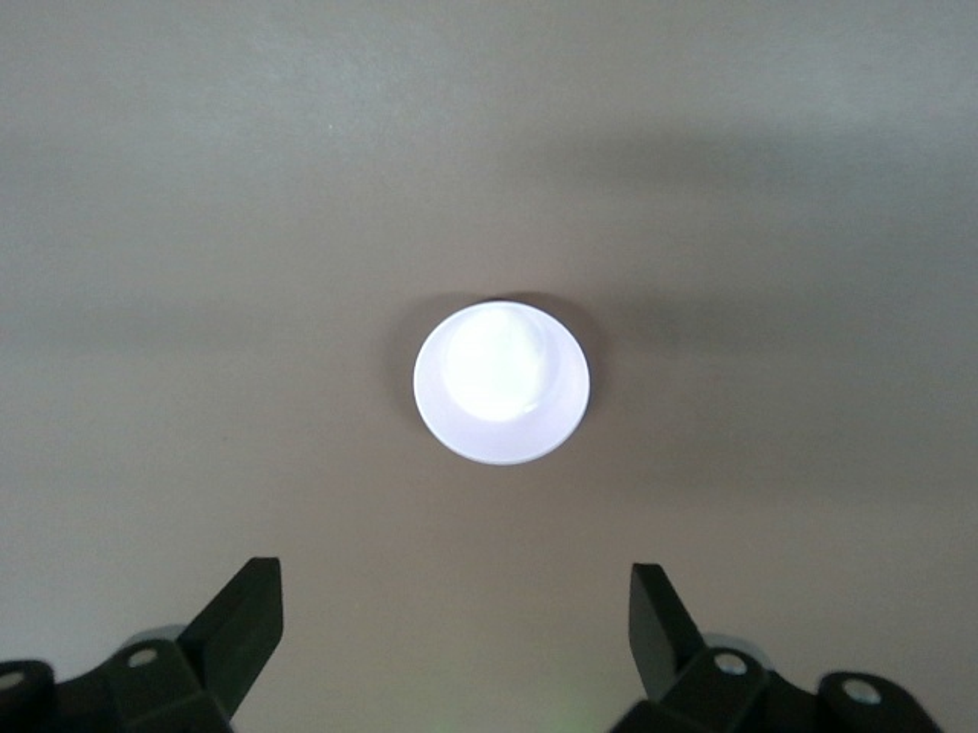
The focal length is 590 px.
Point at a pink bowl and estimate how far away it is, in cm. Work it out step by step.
Pixel: (503, 384)
Endpoints: (441, 322), (562, 443)
Apparent size = sqrt((562 - 441)^2 + (443 - 322)^2) = 171 px
True size: about 12.0 cm
Distance from the camera = focal length * true size / apparent size = 590 * 12.0 / 171 = 41.4 cm
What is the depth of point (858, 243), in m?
0.397
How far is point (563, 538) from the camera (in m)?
0.492
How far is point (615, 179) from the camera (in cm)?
38.7
